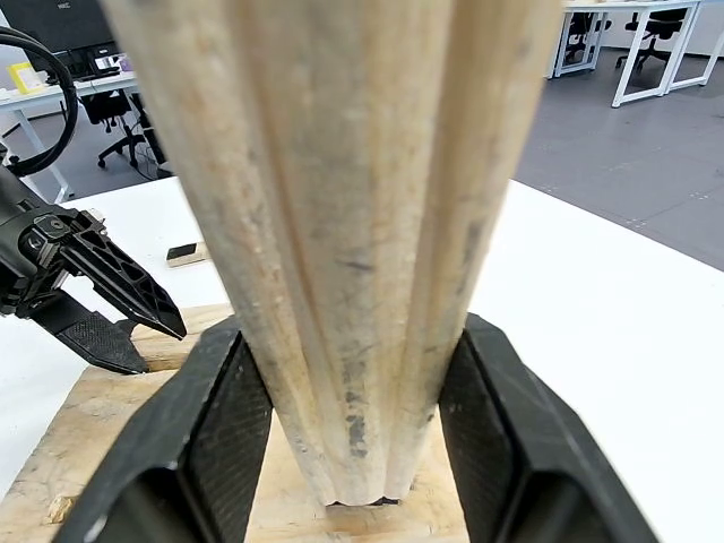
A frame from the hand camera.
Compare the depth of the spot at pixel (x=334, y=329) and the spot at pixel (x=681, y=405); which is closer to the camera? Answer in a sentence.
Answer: Of the spot at pixel (x=334, y=329) and the spot at pixel (x=681, y=405), the lower depth value goes to the spot at pixel (x=334, y=329).
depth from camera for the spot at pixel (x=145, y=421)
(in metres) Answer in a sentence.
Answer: The z-distance from the camera to the spot at pixel (x=145, y=421) is 0.055 metres.
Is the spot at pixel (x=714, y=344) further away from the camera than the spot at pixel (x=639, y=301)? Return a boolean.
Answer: False
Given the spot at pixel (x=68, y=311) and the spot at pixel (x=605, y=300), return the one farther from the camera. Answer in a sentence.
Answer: In this photo, of the spot at pixel (x=68, y=311) and the spot at pixel (x=605, y=300), the more distant one is the spot at pixel (x=605, y=300).
